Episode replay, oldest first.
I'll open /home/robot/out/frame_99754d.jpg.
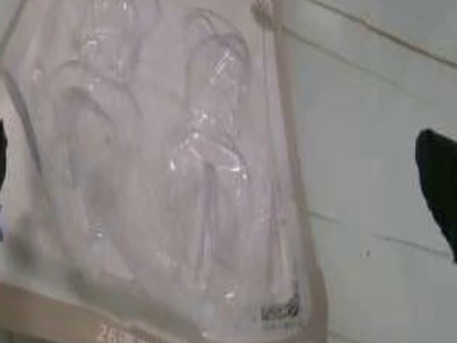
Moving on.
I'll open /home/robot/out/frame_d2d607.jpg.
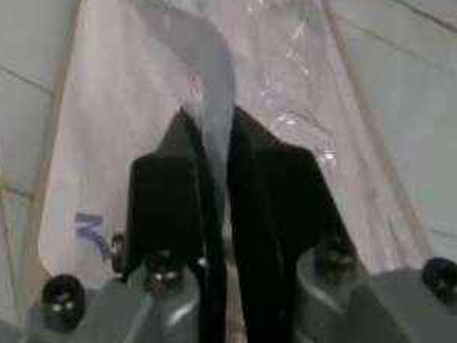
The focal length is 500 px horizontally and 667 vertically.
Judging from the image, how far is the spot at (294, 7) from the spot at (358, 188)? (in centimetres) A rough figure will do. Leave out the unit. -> 6
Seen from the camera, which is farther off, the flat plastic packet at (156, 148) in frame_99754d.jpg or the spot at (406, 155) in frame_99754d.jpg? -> spot at (406, 155) in frame_99754d.jpg
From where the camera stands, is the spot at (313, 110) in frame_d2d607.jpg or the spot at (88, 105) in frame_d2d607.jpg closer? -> spot at (88, 105) in frame_d2d607.jpg
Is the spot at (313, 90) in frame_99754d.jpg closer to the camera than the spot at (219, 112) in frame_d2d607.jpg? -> No.
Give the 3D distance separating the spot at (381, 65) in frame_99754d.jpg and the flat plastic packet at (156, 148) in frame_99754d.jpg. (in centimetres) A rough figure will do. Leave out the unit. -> 13
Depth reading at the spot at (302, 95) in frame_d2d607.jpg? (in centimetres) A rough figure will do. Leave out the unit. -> 17
